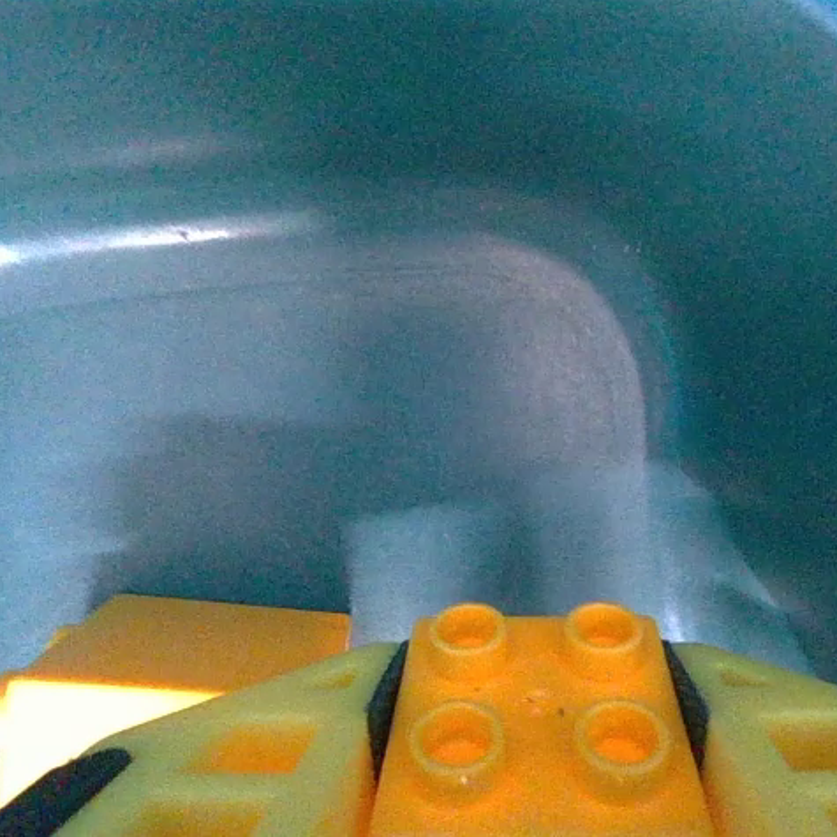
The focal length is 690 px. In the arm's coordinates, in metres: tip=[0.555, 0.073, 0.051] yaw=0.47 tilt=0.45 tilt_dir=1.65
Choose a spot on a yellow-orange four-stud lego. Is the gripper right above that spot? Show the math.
Yellow-orange four-stud lego: at (531, 740)
Where the gripper would land: (534, 677)
Offset right in the picture ≈ -0.005 m
Offset up in the picture ≈ 0.004 m
Picture right, in the arm's axes = (cos(yaw), sin(yaw)) = (cos(0.47), sin(0.47)) = (0.892, 0.453)
Picture up, in the arm's axes = (-sin(yaw), cos(yaw)) = (-0.453, 0.892)
Move = offset right * picture right + offset up * picture up = -0.005 * (0.892, 0.453) + 0.004 * (-0.453, 0.892) = (-0.006, 0.001) m
Target = tip + move = (0.555, 0.073) + (-0.006, 0.001) = (0.549, 0.074) m
Distance to move = sqrt((-0.006)^2 + 0.001^2) = 0.006 m
Lined up (within 0.02 m)? 0.006 < 0.02, so yes
